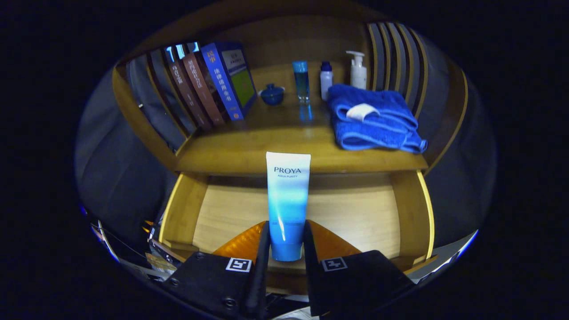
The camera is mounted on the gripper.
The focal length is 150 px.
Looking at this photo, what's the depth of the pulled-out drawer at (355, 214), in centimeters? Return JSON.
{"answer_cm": 25.5}
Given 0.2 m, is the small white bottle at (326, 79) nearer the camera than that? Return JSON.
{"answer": false}
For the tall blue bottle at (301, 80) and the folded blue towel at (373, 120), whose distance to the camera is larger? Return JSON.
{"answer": "tall blue bottle"}
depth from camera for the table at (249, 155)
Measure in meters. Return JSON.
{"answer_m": 0.253}
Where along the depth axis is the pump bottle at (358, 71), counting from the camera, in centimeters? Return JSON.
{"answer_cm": 25.1}
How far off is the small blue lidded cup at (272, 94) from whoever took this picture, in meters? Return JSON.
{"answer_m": 0.335}
